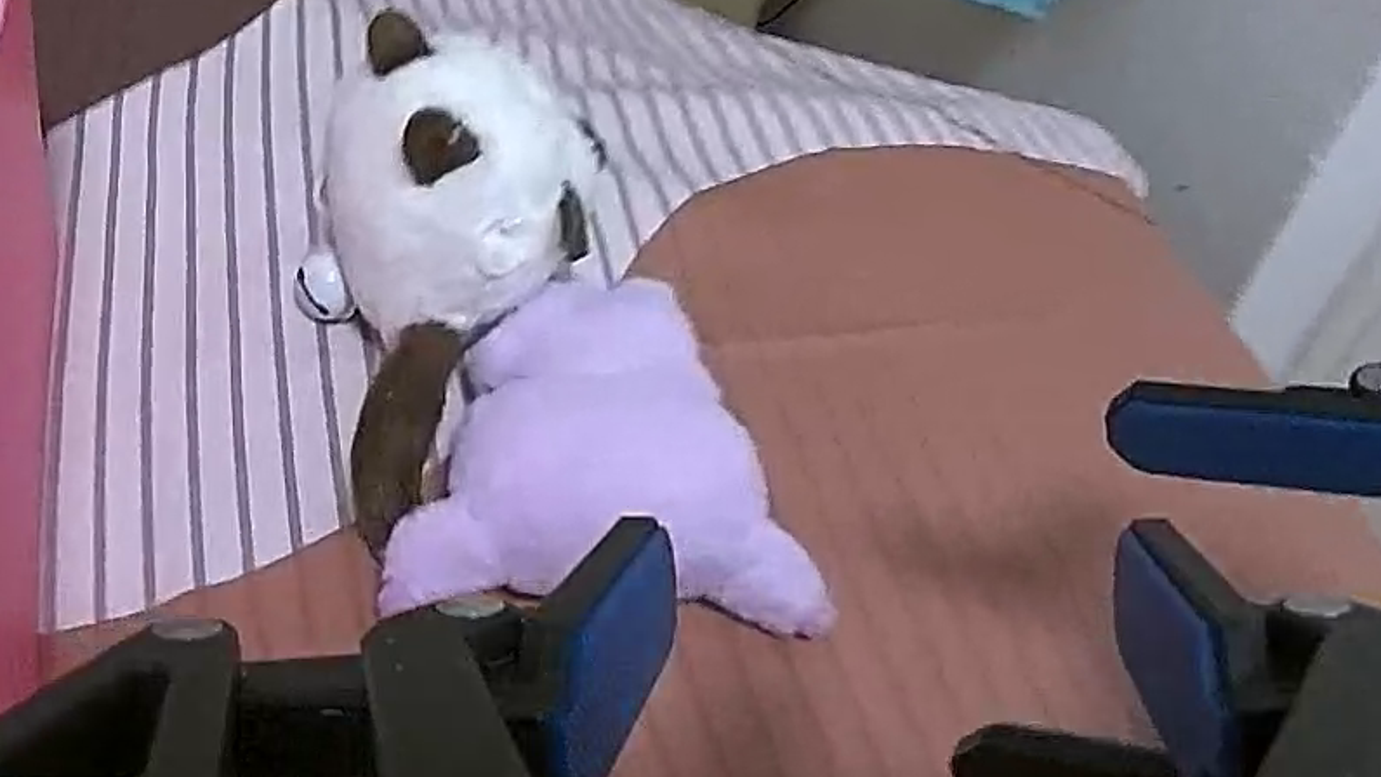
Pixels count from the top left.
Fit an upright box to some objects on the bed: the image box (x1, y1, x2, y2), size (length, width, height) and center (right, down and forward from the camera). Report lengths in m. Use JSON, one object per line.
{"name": "panda plush toy", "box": [295, 10, 601, 551], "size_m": [0.103, 0.071, 0.075], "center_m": [-0.075, -0.025, 0.317]}

